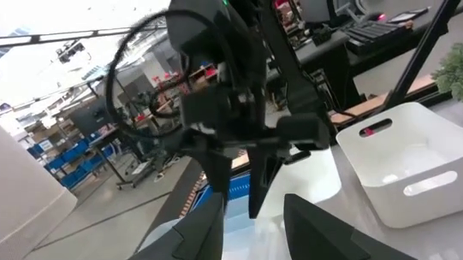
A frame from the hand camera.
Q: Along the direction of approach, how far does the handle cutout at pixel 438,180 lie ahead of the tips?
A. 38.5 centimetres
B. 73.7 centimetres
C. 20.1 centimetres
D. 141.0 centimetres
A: C.
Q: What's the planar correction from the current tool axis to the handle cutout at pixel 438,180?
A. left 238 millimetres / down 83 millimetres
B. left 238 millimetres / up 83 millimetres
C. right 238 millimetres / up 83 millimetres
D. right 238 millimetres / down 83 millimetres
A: D.
